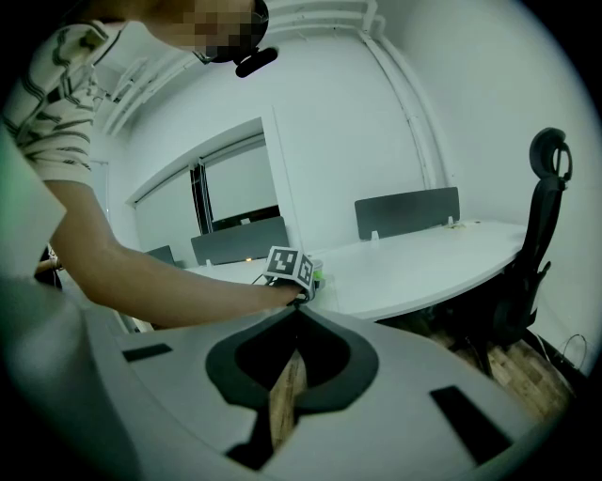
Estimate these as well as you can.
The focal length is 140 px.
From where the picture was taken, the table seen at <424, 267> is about 36.4 centimetres away.
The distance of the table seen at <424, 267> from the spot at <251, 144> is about 137.2 centimetres.
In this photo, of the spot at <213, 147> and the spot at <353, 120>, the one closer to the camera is the spot at <353, 120>.
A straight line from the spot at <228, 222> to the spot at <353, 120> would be 125.7 centimetres long.
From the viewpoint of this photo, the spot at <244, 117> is 83.4 centimetres away.
